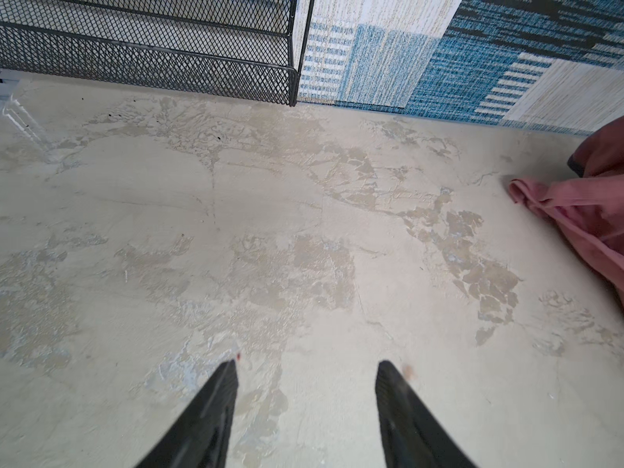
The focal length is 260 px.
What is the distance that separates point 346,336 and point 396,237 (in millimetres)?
137

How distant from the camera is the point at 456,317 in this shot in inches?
12.33

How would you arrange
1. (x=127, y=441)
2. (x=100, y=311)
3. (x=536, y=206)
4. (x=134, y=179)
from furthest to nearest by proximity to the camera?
(x=536, y=206), (x=134, y=179), (x=100, y=311), (x=127, y=441)

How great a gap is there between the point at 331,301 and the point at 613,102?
2.189 feet

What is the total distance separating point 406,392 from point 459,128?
503 mm

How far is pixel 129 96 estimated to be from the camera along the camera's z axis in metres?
0.354

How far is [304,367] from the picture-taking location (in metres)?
0.259

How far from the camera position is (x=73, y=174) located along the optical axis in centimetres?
29.2

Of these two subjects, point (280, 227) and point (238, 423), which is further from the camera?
point (280, 227)

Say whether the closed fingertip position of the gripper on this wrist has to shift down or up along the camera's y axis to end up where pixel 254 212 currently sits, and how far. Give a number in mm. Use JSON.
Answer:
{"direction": "up", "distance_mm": 73}

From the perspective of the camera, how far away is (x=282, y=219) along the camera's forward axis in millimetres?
321

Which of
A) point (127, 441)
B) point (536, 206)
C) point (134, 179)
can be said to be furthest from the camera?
point (536, 206)

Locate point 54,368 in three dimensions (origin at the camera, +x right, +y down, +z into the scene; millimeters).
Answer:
(-218, 106, 219)

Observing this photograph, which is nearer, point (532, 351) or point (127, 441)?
point (127, 441)

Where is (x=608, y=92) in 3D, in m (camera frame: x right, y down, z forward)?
(0.545, -0.243, 0.489)

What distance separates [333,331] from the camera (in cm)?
27.8

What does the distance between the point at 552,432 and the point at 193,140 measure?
512 millimetres

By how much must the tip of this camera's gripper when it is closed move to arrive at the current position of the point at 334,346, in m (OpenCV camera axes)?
(0.026, 0.059, 0.177)

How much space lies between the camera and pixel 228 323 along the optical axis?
0.261 m

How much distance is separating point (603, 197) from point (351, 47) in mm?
388

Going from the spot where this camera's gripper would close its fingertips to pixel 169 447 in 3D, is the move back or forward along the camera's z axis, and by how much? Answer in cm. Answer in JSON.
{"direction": "back", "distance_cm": 3.5}

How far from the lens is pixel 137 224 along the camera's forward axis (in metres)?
0.283

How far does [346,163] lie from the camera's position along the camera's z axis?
379 mm

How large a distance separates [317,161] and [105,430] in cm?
33.9

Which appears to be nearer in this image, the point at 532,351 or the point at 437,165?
the point at 532,351

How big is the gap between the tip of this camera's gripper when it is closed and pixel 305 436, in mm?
184

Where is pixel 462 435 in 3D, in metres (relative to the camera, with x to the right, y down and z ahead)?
(0.145, 0.182, 0.263)
